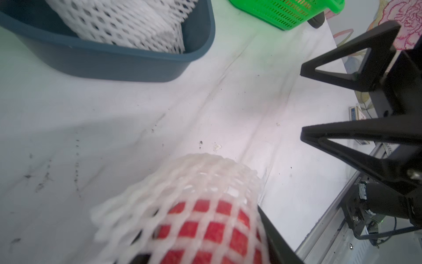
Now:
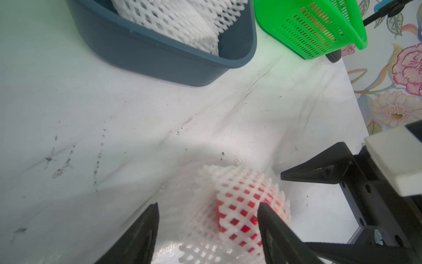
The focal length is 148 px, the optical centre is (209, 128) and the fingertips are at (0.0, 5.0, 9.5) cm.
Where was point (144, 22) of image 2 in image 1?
[92, 29]
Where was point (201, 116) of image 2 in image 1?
[174, 110]
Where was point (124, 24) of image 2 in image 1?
[63, 41]
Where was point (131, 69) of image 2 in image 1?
[93, 77]
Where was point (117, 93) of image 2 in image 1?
[83, 103]
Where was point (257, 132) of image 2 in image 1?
[235, 116]
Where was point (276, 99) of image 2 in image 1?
[254, 78]
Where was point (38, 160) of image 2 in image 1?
[18, 179]
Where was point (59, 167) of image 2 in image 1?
[39, 181]
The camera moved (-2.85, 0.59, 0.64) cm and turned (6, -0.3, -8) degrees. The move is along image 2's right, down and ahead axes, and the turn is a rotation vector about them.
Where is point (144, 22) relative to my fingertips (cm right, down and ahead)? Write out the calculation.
Same point in image 1: (92, 29)
Lens distortion: small
Without the rotation = (92, 29) rotated by (-6, 0.3, 8) degrees = (114, 37)
Disparity in x = 114 - 144 = -30 px
Pixels from centre = 114 - 209 = -95 px
Depth = (focal length × move right - pixels from centre × move ahead) / disparity = (148 × (-2.85) - (-95) × 0.64) / (-30) = (-421.8 - (-60.8)) / (-30) = -361 / (-30) = 12.0 cm
Right of the camera ≈ -5.2 cm
Down from the camera ≈ -8.1 cm
From the fingertips = (right, down, depth) - fingertips = (-5.2, -8.1, 12.0) - (0.0, 5.0, 9.5) = (-5.2, -13.1, 2.5) cm
Would closing now pinch that exact spot? no
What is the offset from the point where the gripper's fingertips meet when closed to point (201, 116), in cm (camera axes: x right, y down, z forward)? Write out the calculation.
Same point in image 1: (174, 110)
Lens distortion: small
Without the rotation = (174, 110) rotated by (-6, 0.3, 8) degrees = (177, 121)
Disparity in x = 177 - 201 = -24 px
Pixels from centre = 177 - 209 = -32 px
Depth = (focal length × move right - pixels from centre × move ahead) / disparity = (148 × (-2.85) - (-32) × 0.64) / (-24) = (-421.8 - (-20.48)) / (-24) = -401.32 / (-24) = 16.7 cm
Right of the camera ≈ -0.9 cm
Down from the camera ≈ -1.2 cm
From the fingertips = (right, down, depth) - fingertips = (-0.9, -1.2, 16.7) - (0.0, 5.0, 9.5) = (-0.9, -6.2, 7.2) cm
Would closing now pinch that exact spot? no
